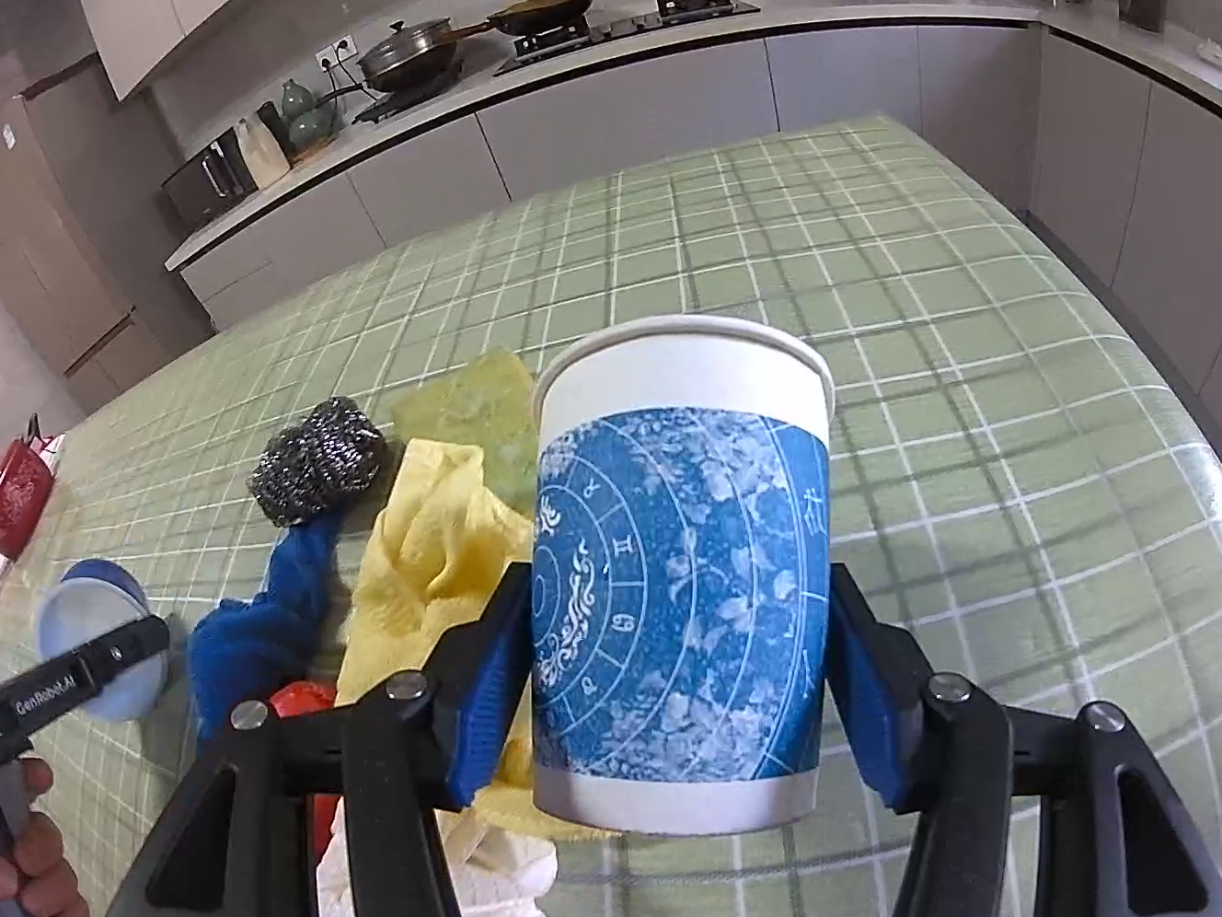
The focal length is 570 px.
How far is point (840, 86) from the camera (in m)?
1.23
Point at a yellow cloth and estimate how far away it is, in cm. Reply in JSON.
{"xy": [445, 540], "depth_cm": 14.7}
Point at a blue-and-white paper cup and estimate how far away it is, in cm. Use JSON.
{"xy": [680, 574], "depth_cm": 8.2}
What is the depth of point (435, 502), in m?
0.15
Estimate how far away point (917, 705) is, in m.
0.07
